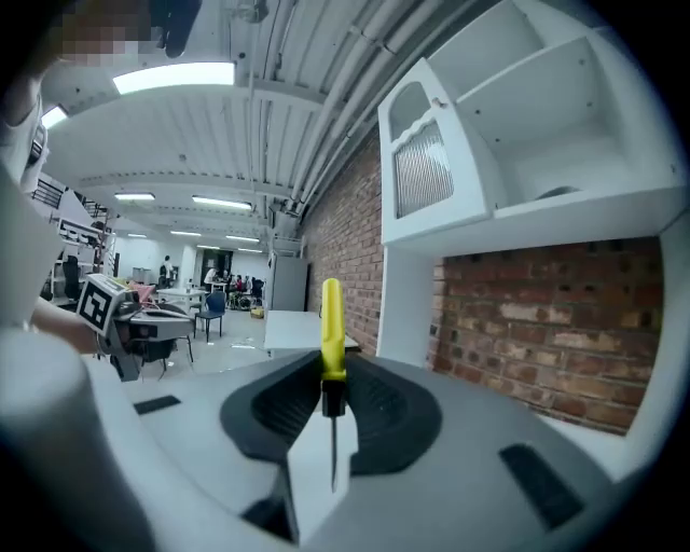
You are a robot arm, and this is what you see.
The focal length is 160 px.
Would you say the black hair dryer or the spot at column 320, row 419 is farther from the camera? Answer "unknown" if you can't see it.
unknown
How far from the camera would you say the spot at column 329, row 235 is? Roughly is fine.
about 1.9 m
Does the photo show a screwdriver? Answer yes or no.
yes
